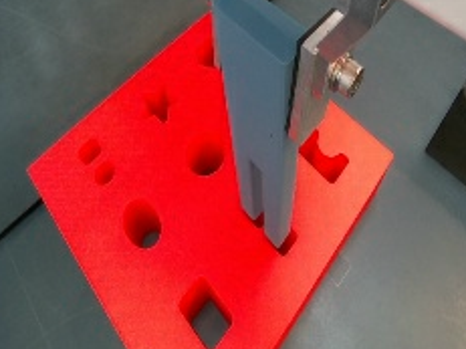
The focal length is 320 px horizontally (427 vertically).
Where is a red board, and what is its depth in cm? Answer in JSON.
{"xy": [107, 192], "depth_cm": 26.2}
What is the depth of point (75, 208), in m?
0.256
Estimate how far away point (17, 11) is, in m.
0.291
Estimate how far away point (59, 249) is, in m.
0.294
